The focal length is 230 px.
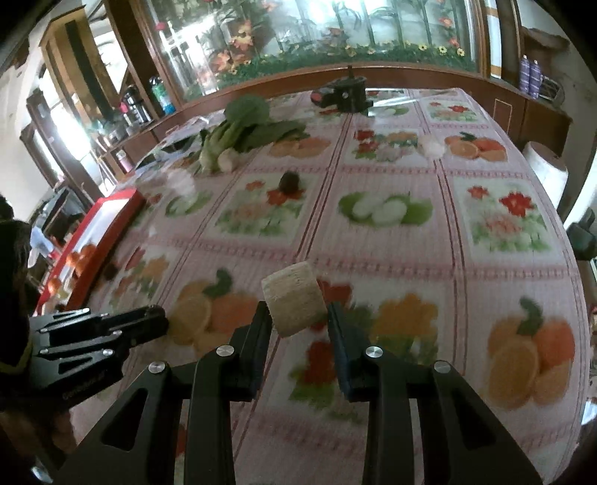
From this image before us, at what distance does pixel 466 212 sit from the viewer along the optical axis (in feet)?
0.517

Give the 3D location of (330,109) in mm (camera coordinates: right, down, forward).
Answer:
(64, -261, 370)

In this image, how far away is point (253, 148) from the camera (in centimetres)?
32.4

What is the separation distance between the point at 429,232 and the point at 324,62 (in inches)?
45.28

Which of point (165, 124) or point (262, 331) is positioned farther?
point (165, 124)

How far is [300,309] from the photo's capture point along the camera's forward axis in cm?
11.5

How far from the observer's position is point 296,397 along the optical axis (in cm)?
11.7

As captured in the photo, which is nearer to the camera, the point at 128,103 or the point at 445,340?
the point at 445,340

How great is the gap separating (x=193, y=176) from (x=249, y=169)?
10.8 cm

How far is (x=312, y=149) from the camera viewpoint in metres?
0.279

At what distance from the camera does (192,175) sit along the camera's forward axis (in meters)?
0.327

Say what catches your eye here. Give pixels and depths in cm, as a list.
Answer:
- pale tan cut cylinder chunk (294, 304): 11.4 cm

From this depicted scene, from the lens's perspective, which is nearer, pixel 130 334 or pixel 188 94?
pixel 130 334

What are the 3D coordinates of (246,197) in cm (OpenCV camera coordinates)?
(-5.5, -5.6, 24.5)

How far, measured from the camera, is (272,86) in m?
0.971

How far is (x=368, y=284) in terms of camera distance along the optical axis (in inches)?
5.95

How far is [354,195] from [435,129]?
186 mm

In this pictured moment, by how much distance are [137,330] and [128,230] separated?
0.755 feet
